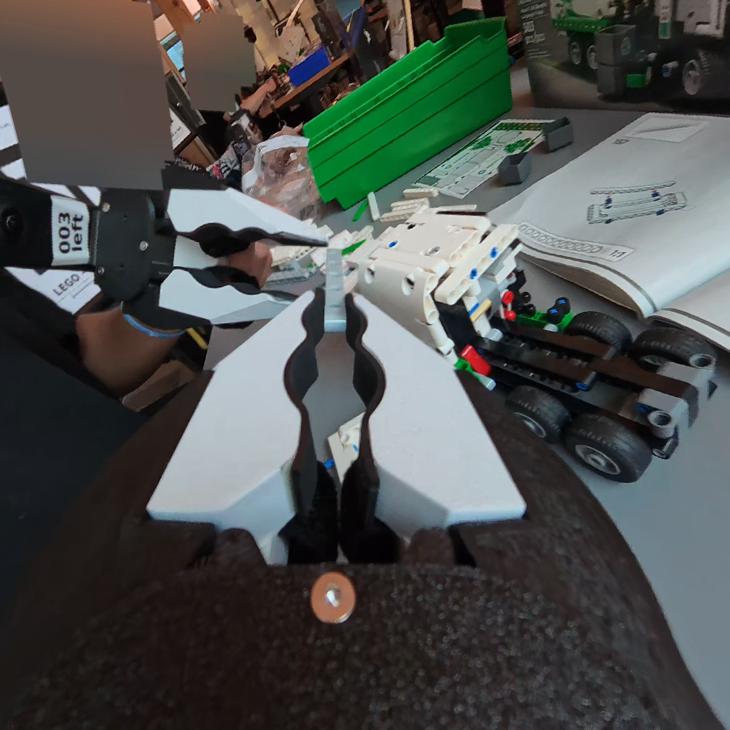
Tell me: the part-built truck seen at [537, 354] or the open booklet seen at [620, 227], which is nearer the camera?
part-built truck
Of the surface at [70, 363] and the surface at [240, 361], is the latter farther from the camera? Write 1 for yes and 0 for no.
0
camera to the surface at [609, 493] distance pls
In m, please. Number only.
0.180
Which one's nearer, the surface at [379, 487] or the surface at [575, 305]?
surface at [379, 487]
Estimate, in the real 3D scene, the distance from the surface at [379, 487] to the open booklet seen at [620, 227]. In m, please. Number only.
0.273
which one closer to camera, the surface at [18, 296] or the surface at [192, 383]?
surface at [192, 383]
